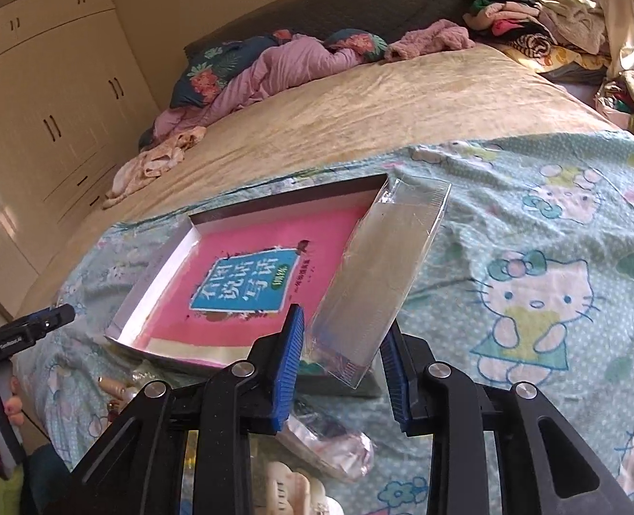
Query: Can you tell me which is farther away, pixel (327, 377) or pixel (478, 135)?
Result: pixel (478, 135)
Query: Straight-line distance, pixel (112, 228) to pixel (299, 377)?
Result: ~28.5 inches
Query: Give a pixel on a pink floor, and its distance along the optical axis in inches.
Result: not visible
Query: What is the distance between the camera and the Hello Kitty bedspread seen at (558, 310)?
Result: ~6.0 inches
